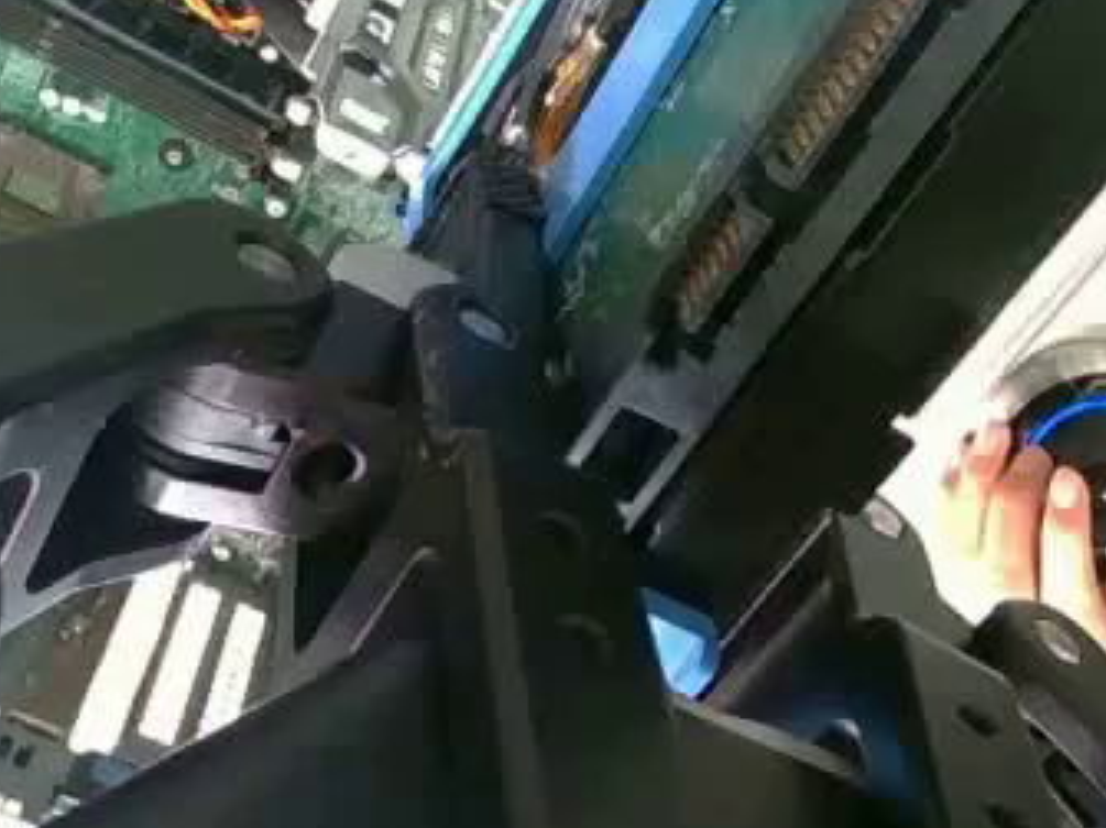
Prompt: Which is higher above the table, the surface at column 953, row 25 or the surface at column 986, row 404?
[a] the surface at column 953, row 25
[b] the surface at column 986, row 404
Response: [a]

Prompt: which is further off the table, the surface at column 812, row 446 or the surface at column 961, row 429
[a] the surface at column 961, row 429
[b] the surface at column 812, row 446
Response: [b]

